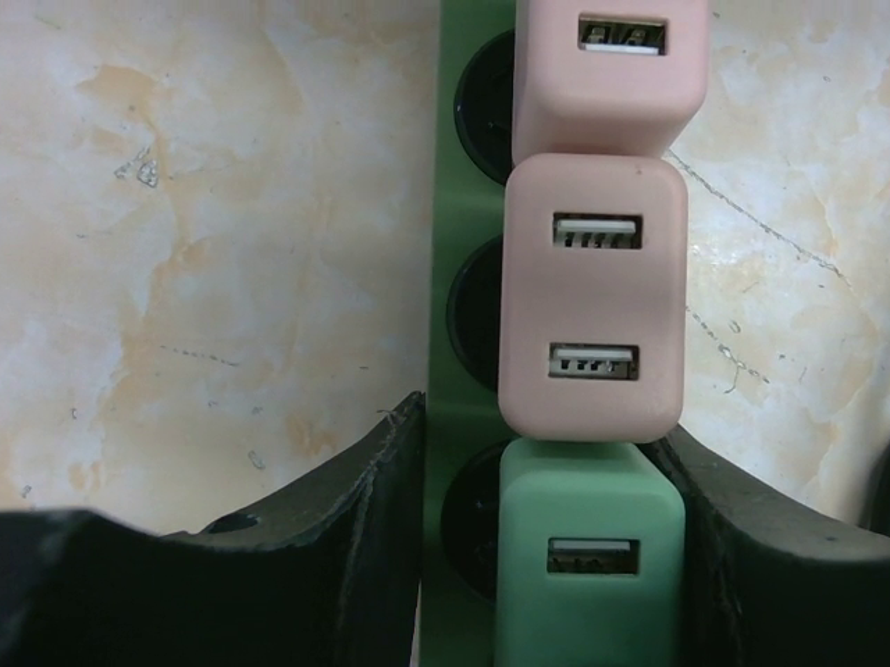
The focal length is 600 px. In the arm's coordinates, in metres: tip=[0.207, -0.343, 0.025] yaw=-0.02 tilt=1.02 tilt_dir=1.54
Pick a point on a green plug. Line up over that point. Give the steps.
Green plug: pixel (590, 557)
Going straight down, the gripper lands at: (531, 411)
Offset right in the picture ≈ 0.007 m
Offset up in the picture ≈ -0.021 m
Picture right, in the arm's axes = (cos(yaw), sin(yaw)) = (cos(-0.02), sin(-0.02)) = (1.000, -0.020)
Picture up, in the arm's axes = (-sin(yaw), cos(yaw)) = (0.020, 1.000)
Move = offset right × picture right + offset up × picture up = 0.007 × (1.000, -0.020) + (-0.021) × (0.020, 1.000) = (0.007, -0.021) m
Target = tip + move = (0.207, -0.343) + (0.007, -0.021) = (0.214, -0.364) m
Distance to move = √(0.007² + (-0.021)²) = 0.022 m
Lined up before the move (within 0.02 m)? 0.022 ≥ 0.02, so no
